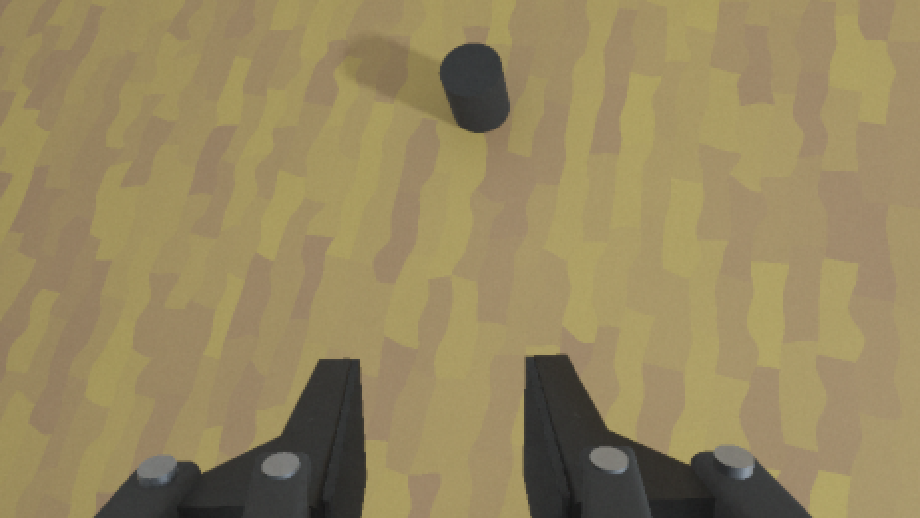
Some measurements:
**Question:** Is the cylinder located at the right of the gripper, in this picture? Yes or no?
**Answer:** yes

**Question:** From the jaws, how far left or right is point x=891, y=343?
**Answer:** Looks like 6.0 in right.

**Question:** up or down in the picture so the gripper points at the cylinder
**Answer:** Nudge it up.

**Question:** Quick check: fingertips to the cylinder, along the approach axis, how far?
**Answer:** Approximately 6.7 in.

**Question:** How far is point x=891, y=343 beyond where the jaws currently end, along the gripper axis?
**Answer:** Point x=891, y=343 is 4.3 in ahead.

